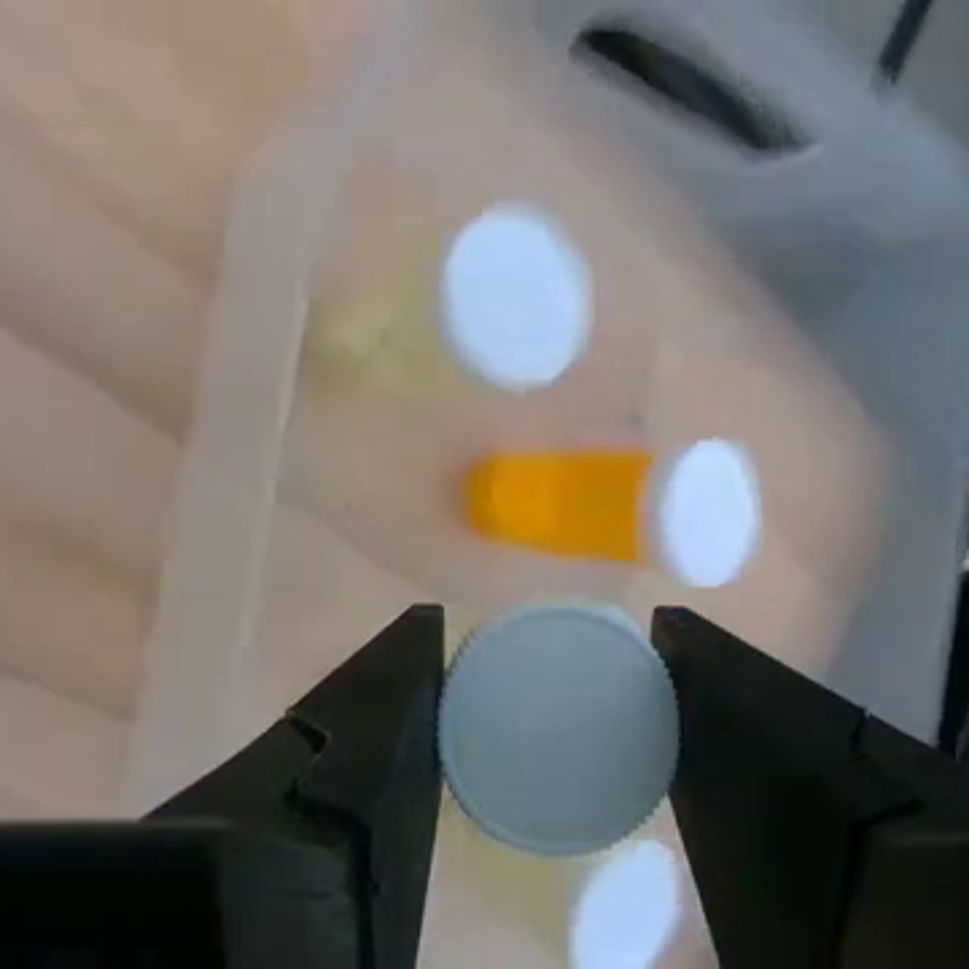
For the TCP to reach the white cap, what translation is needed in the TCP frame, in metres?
Approximately 0.002 m to the left, 0.000 m down and 0.017 m back.
